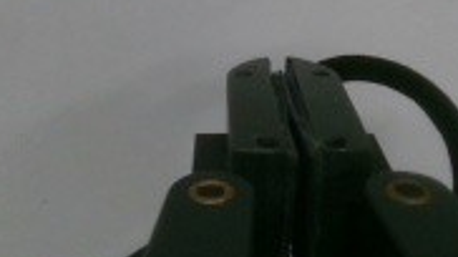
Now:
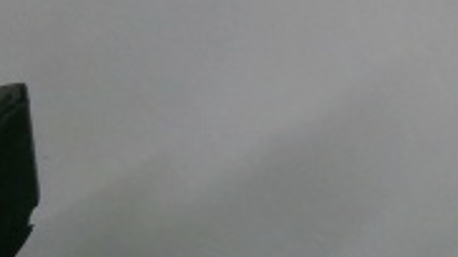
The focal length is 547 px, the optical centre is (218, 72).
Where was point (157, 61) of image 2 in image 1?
[155, 110]
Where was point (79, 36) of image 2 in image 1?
[80, 80]
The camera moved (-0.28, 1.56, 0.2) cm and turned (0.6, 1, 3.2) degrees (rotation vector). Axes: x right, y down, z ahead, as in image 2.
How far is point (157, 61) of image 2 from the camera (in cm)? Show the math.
Match in image 1: (155, 110)
Lens distortion: small
Without the rotation = (155, 110) rotated by (-0.6, -1, -3.2) degrees = (148, 120)
Parallax in y = 120 − 61 = 59 px
Pixels from centre = 120 − 72 = 48 px
Depth = (focal length × move down − pixels from centre × move ahead) / parallax = (547 × 1.56 − 48 × 0.2) / 59 = (853.32 − 9.6) / 59 = 843.72 / 59 = 14.3 cm
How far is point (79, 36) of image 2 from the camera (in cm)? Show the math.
Match in image 1: (80, 80)
Lens distortion: small
Without the rotation = (80, 80) rotated by (-0.6, -1, -3.2) degrees = (71, 94)
Parallax in y = 94 − 36 = 58 px
Pixels from centre = 94 − 72 = 22 px
Depth = (focal length × move down − pixels from centre × move ahead) / parallax = (547 × 1.56 − 22 × 0.2) / 58 = (853.32 − 4.4) / 58 = 848.92 / 58 = 14.6 cm
